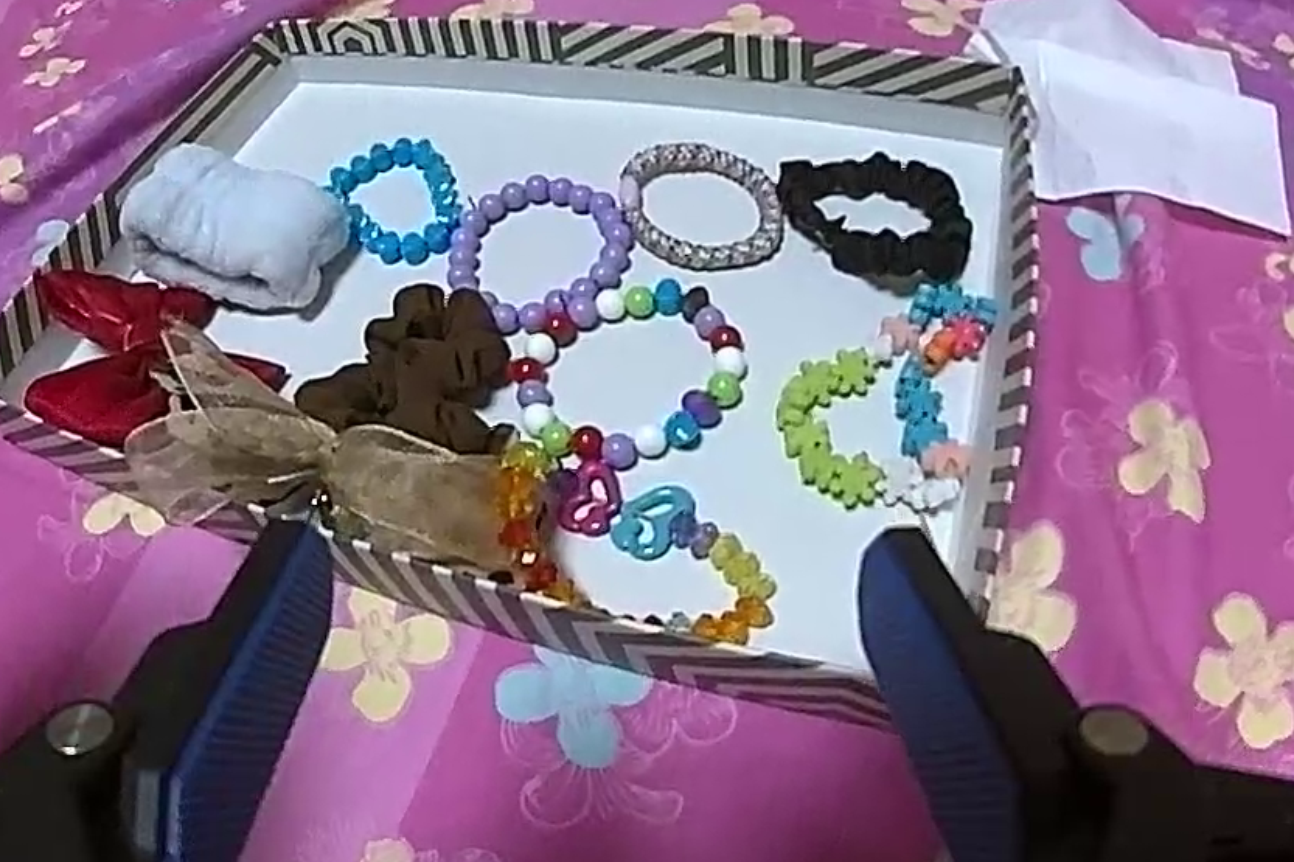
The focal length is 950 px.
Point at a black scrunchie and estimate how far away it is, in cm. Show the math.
Position in the image: (875, 255)
Opposite edges: (786, 218), (967, 218)
Apparent size = 967 - 786 = 181 px
Real size ≈ 6.1 cm
Depth = focal length × real size / apparent size = 950 × 6.1 / 181 = 32.0 cm
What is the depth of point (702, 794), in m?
0.198
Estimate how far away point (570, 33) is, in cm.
37.2
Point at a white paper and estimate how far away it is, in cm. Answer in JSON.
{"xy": [1134, 115], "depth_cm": 30.7}
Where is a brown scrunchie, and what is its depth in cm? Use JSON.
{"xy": [435, 359], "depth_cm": 27.5}
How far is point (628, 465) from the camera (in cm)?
26.3
